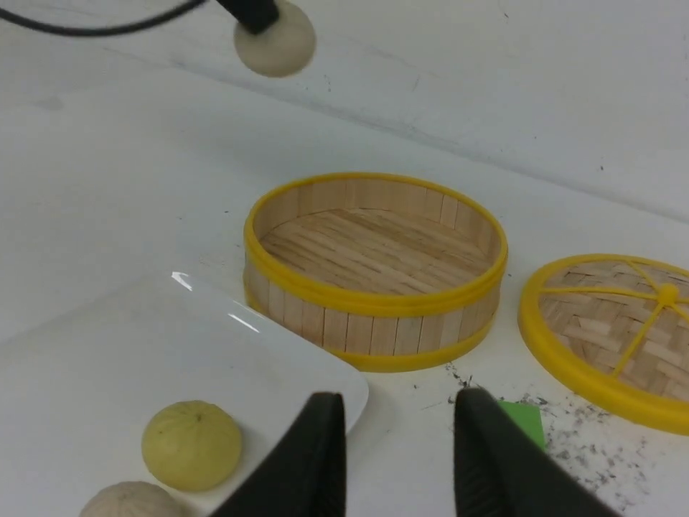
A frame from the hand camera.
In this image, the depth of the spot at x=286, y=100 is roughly 1038 mm.
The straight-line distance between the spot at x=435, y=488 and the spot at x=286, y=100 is 765 mm.
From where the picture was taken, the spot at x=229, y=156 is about 825 mm away.
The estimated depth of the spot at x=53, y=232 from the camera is 640 mm.
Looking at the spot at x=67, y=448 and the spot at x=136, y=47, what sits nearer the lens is the spot at x=67, y=448.
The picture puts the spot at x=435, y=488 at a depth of 398 mm.
